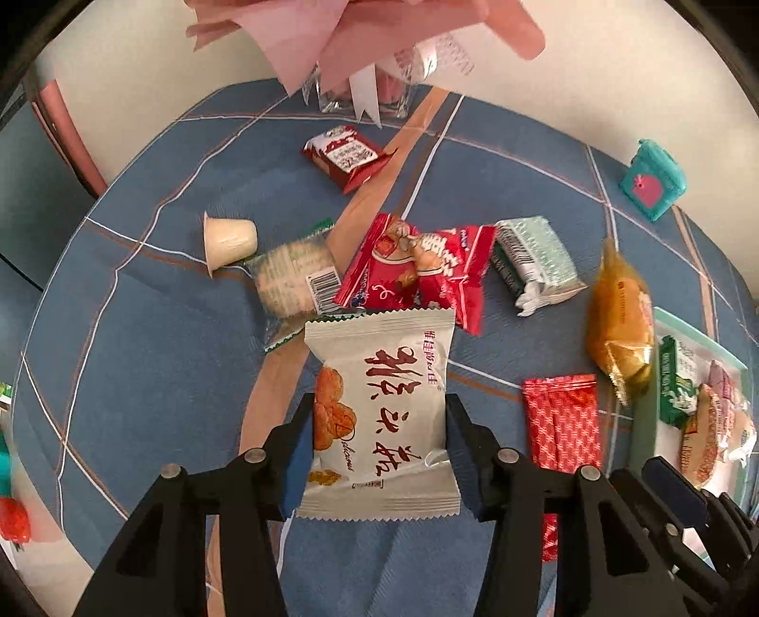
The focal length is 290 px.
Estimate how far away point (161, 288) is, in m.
0.18
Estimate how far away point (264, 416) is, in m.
0.15
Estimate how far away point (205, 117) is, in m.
0.30
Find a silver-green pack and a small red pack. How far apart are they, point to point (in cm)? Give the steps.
Silver-green pack: pixel (531, 257), depth ≈ 16.7 cm
Small red pack: pixel (399, 268), depth ≈ 15.4 cm
Offset across the image ≈ 8.9 cm
Depth offset = 16.7 − 15.4 = 1.3 cm
Distance = √(offset across the image² + depth offset²) = √(8.9² + 1.3²) = 9.0 cm
